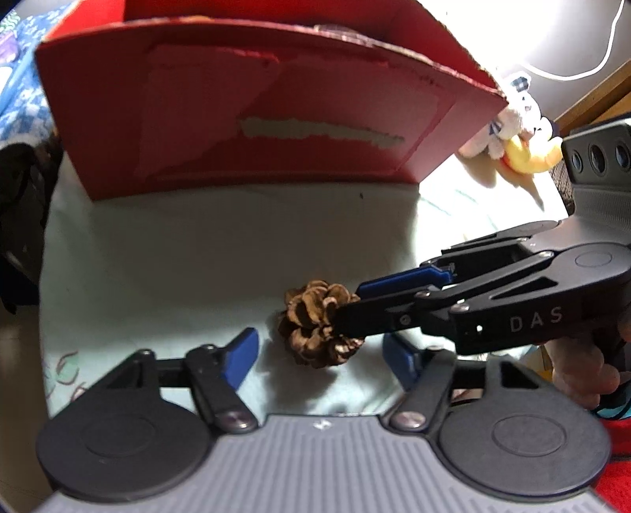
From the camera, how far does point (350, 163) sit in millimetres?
220

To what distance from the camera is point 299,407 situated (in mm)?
174

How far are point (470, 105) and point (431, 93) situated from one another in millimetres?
42

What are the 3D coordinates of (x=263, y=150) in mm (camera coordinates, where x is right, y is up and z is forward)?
(-40, 73, 179)

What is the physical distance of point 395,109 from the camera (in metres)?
0.165

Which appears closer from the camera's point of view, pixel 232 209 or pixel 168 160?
pixel 168 160

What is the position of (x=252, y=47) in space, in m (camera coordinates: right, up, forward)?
(-0.032, 0.094, 0.100)

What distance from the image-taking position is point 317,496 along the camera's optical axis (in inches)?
1.43

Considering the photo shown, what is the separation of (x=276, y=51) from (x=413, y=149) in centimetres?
14.7

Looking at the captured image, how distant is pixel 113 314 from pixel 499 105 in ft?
1.019

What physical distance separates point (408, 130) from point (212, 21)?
0.498 ft

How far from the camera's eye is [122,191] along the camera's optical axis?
0.546 ft

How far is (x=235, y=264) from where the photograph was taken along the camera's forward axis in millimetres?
190

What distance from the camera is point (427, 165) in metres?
0.250

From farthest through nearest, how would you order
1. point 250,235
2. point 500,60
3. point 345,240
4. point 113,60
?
point 500,60, point 345,240, point 250,235, point 113,60

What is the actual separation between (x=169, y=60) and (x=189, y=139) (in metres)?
0.059

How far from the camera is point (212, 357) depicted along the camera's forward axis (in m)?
0.100

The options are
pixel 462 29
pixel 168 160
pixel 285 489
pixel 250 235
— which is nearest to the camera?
pixel 285 489

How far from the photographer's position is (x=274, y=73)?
118 millimetres

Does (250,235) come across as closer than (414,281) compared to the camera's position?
No

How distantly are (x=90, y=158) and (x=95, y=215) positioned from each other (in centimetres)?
5.1

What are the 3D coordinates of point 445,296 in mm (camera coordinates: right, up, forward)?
(52, -15, 120)

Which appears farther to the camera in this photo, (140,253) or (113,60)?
(140,253)
